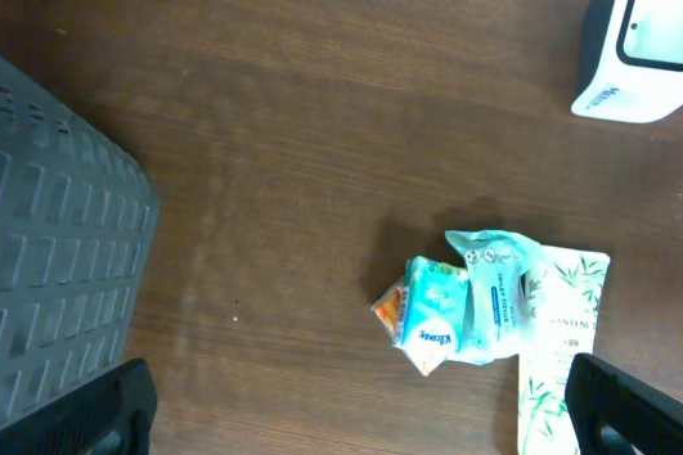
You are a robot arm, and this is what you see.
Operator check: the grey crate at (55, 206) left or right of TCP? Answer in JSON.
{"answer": "left"}

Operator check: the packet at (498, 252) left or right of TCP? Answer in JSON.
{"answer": "right"}

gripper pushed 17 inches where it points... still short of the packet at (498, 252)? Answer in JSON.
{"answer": false}

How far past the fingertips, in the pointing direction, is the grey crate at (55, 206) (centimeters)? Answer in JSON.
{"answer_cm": 14.1}

